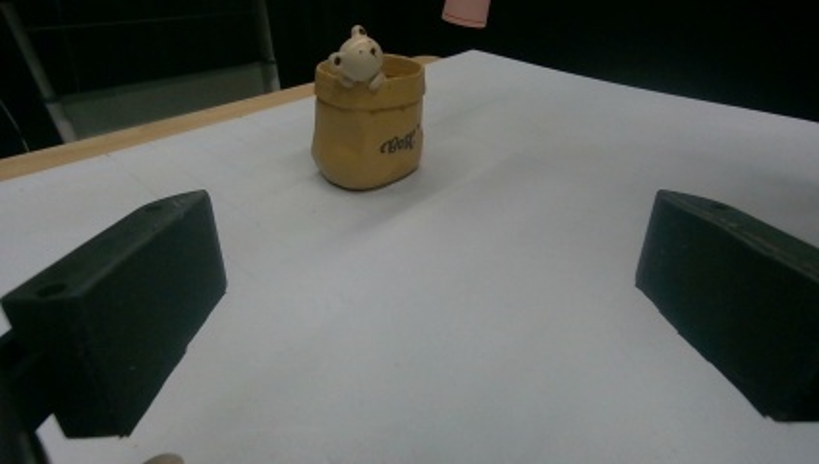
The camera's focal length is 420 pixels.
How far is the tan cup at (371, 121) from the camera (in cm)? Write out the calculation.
True size ~ 7.3 cm
Edge pixels: (316, 120), (420, 123)
Size in pixels = sqrt((420 - 316)**2 + (123 - 120)**2) = 104 px
Distance from the camera = focal length * true size / size in pixels = 420 * 7.3 / 104 = 29.5 cm
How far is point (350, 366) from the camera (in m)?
0.184
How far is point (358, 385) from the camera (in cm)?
17.6
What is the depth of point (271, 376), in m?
0.178
